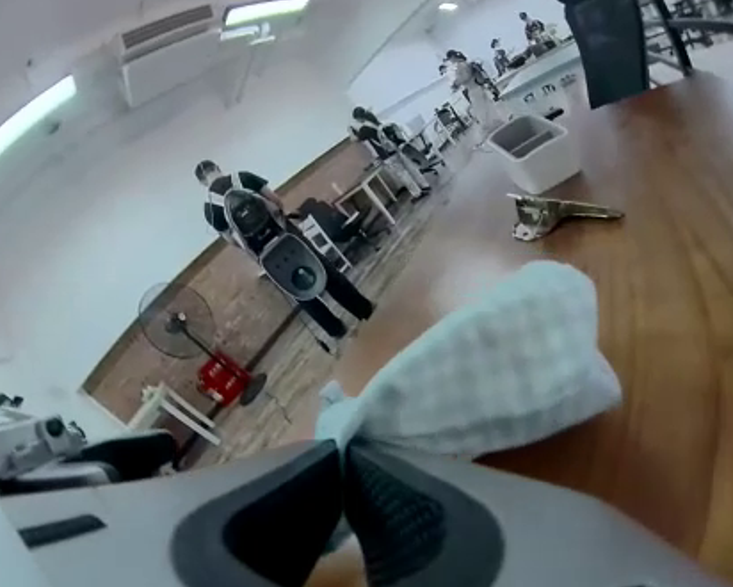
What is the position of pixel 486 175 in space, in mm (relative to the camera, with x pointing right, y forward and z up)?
(270, 548, 263)

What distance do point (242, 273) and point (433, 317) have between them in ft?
10.69

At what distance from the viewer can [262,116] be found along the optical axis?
325.1 centimetres

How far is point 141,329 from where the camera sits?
229.3cm

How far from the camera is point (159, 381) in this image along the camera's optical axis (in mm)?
2350

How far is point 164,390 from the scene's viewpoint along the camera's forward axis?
204.9 cm

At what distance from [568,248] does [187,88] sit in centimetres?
439.8

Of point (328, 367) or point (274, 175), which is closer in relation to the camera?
point (328, 367)

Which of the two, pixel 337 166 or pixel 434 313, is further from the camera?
pixel 337 166

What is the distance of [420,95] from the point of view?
478.6cm

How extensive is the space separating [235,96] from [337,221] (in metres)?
2.27

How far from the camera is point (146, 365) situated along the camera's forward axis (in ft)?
7.53

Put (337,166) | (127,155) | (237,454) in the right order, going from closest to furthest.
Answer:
(237,454) < (127,155) < (337,166)

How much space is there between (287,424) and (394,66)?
6.13 metres

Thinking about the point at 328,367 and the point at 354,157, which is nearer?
the point at 328,367

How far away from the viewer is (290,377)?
7.446 feet

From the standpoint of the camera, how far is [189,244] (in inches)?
105.90

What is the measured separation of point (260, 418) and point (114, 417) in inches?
71.20

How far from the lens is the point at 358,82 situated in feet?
13.58

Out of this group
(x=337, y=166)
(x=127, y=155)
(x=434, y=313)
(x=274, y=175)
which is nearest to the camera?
(x=434, y=313)

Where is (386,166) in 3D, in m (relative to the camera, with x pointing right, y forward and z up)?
(0.309, 3.622, 1.816)

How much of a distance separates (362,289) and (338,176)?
223.2 cm

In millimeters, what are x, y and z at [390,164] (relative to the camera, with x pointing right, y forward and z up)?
(355, 3565, 1815)
